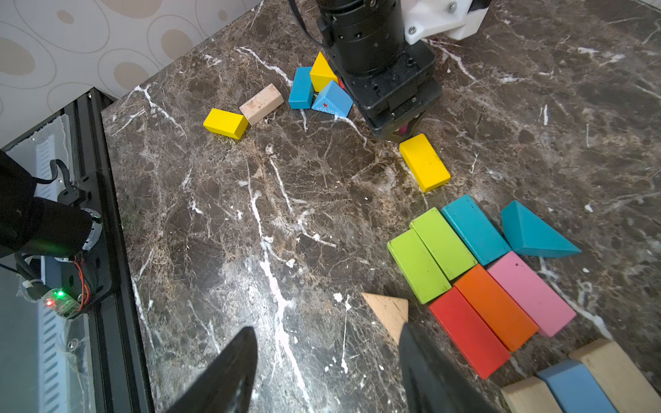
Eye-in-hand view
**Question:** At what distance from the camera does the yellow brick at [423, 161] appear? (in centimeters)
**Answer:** 25.3 cm

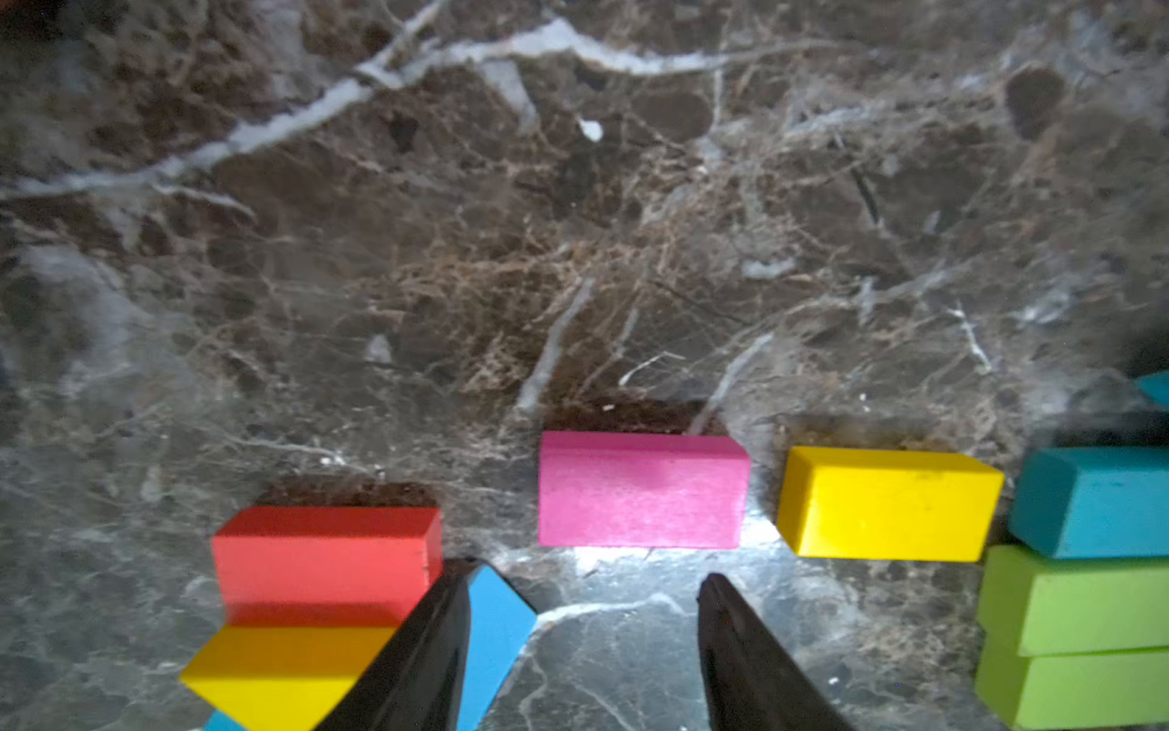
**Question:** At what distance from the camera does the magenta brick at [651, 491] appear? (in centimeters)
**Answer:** 11.6 cm

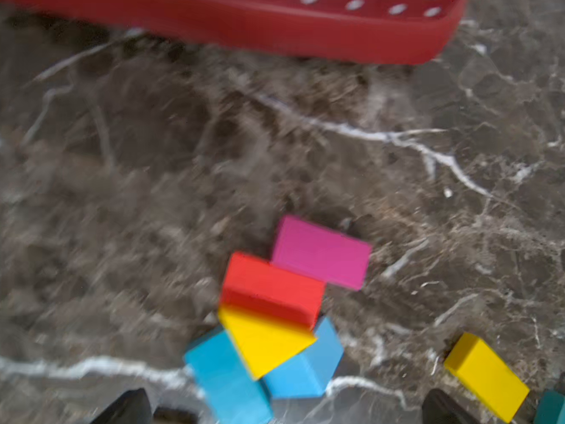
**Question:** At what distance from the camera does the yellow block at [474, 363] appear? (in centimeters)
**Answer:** 19.9 cm

